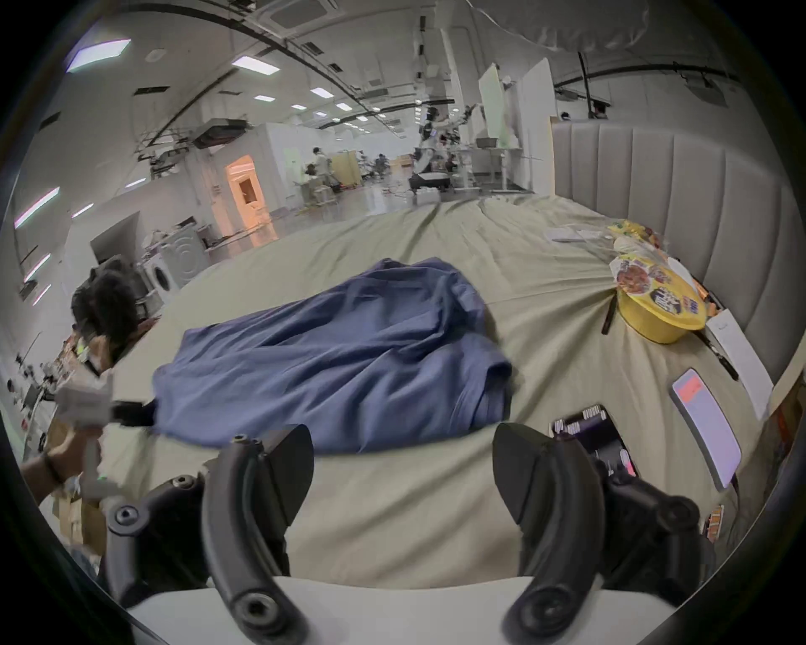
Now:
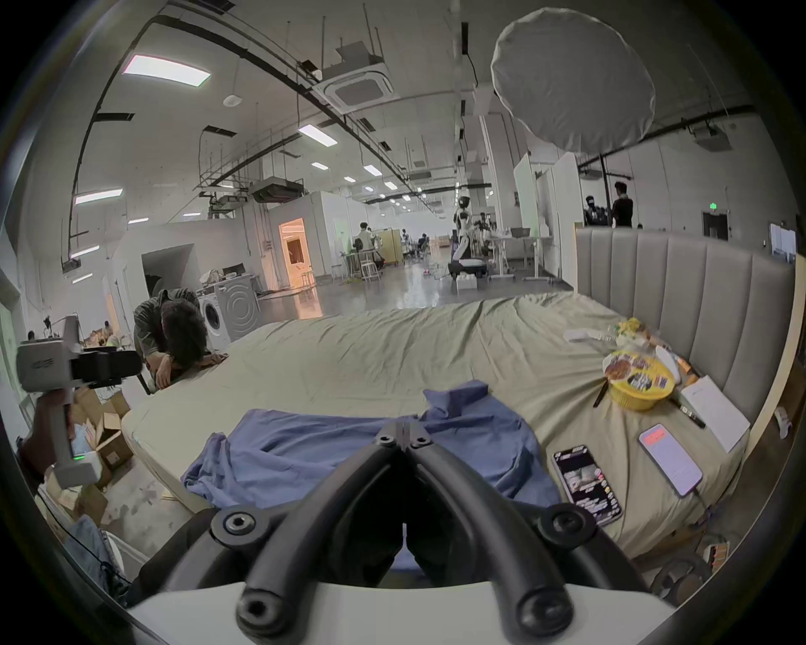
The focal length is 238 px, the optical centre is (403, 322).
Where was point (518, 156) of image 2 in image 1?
[484, 67]
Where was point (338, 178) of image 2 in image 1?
[286, 108]
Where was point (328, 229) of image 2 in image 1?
[278, 161]
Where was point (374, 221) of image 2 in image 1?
[329, 146]
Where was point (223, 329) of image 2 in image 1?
[175, 289]
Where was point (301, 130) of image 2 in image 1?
[237, 63]
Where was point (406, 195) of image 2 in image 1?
[361, 116]
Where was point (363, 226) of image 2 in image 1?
[315, 151]
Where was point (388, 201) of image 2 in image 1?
[344, 125]
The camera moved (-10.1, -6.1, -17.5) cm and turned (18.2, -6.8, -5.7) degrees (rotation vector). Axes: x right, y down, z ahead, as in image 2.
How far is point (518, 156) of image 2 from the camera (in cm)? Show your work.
Match in image 1: (484, 67)
Lens distortion: too large to triangulate
Depth: about 454.7 cm
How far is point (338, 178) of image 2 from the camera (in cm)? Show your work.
Match in image 1: (286, 108)
Lens distortion: too large to triangulate
Depth: about 689.7 cm
